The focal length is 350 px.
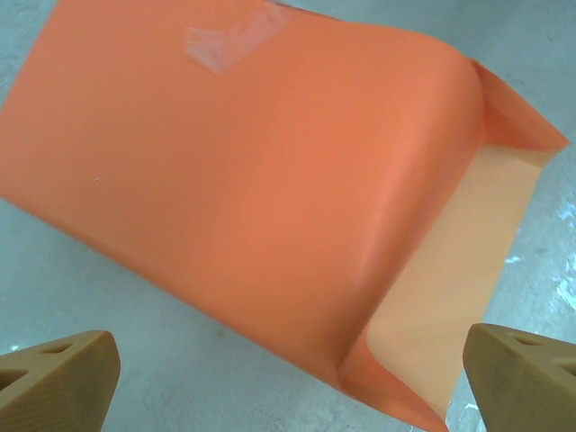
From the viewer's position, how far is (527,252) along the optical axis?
0.20 meters

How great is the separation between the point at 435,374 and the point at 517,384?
0.13 m

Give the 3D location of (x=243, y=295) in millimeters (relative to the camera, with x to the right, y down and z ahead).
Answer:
(-17, 33, 143)

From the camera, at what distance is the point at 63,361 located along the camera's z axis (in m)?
0.07

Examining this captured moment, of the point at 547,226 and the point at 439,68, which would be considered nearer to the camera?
the point at 439,68

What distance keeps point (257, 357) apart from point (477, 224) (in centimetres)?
15.1

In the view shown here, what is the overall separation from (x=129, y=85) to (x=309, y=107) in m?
0.09

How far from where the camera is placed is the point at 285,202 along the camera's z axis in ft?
0.48

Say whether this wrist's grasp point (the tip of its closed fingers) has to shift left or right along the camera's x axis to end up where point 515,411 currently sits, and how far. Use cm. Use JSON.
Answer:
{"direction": "right", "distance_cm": 4.9}

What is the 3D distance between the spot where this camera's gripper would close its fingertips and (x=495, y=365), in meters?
0.05

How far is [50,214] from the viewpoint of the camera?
16.7 centimetres

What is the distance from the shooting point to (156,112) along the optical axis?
167mm

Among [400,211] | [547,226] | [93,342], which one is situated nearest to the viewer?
[93,342]

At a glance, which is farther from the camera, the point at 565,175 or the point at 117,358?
the point at 565,175

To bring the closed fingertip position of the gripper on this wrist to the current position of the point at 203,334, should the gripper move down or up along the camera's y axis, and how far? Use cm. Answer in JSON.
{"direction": "down", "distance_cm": 4.0}

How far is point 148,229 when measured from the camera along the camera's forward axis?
15.6cm

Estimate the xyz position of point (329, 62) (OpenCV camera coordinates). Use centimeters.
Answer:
(2.0, -6.7, 15.6)

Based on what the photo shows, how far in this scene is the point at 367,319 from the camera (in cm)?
14.0

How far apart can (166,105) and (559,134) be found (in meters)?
0.20

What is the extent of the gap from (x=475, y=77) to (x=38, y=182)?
21.2 cm

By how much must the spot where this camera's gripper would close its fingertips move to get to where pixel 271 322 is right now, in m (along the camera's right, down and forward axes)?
(-0.006, 0.009, 0.044)

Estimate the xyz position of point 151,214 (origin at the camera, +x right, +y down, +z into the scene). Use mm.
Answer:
(-60, 0, 157)

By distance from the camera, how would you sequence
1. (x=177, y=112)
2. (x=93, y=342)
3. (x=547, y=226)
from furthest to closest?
(x=547, y=226) > (x=177, y=112) > (x=93, y=342)

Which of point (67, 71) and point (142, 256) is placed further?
point (67, 71)

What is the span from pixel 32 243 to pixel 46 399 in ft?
0.73

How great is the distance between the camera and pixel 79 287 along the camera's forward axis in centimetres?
23.5

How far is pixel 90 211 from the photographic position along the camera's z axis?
0.16 m
